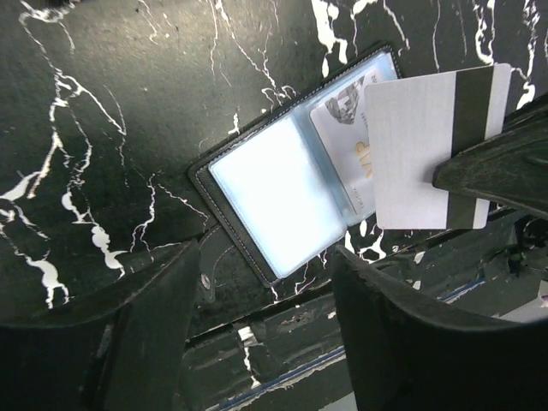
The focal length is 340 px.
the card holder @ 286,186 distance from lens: 0.214 m
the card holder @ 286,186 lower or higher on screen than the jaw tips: higher
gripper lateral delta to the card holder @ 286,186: right: 0.013 m
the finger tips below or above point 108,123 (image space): below
